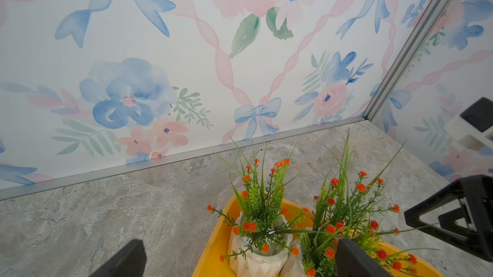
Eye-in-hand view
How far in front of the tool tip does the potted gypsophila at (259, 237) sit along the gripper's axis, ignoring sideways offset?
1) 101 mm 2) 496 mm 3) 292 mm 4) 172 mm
1)
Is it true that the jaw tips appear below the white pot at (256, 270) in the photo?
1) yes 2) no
2)
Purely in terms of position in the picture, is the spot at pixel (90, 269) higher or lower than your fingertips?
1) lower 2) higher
1)
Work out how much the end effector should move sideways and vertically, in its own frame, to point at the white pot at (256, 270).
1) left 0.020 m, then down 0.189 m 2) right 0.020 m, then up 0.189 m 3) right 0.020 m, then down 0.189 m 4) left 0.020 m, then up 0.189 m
3)
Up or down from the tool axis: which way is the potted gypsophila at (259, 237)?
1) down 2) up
1)
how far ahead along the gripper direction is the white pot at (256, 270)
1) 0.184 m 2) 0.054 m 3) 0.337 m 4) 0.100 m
4)
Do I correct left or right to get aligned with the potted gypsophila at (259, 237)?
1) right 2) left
1)
